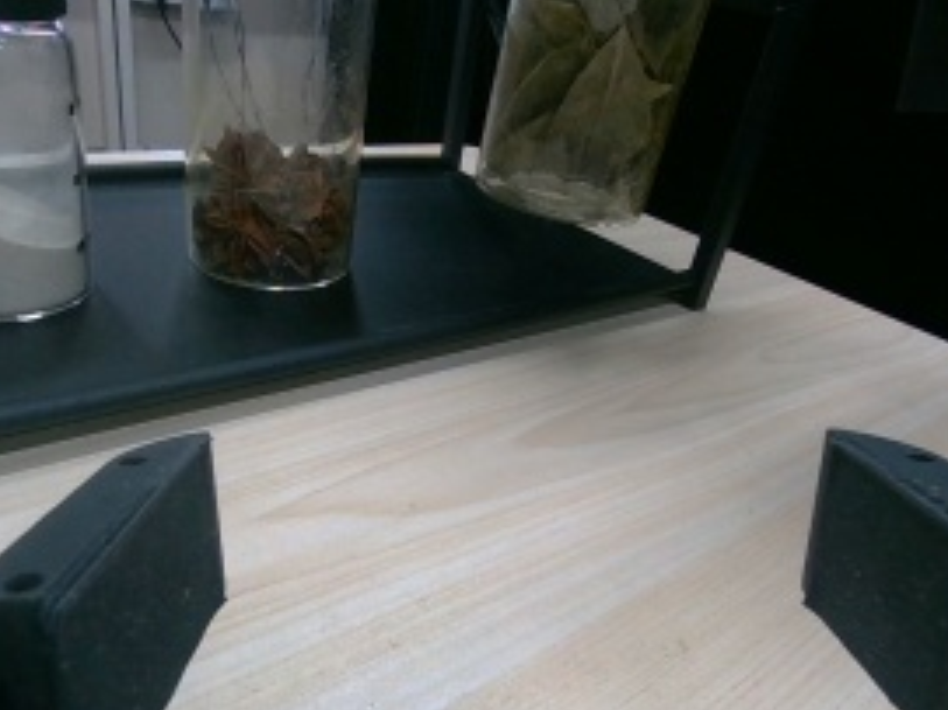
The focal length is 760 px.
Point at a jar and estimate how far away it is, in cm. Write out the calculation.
Position in the image: (582, 99)
Edges: (493, 80), (674, 118)
Apparent size = sqrt((674 - 493)^2 + (118 - 80)^2) = 185 px
Actual size ≈ 6.5 cm
Depth = focal length * actual size / apparent size = 760 * 6.5 / 185 = 26.7 cm
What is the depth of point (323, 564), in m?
0.182
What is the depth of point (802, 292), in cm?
42.0
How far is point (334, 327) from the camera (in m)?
0.274
